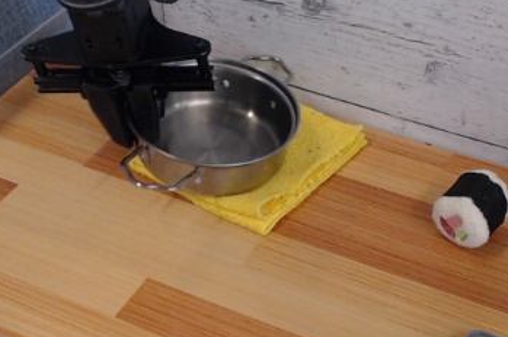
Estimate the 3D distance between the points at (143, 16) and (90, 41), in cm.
3.7
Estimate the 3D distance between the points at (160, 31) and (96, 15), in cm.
4.5
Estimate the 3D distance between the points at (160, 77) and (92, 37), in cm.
4.5
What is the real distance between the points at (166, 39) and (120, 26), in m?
0.034
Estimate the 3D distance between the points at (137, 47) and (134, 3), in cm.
2.2
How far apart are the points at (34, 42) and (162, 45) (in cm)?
7.2
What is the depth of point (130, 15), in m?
0.457
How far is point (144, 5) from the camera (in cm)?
48.5
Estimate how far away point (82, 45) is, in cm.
46.3
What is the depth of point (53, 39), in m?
0.485
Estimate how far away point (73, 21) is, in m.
0.450
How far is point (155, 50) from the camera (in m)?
0.474
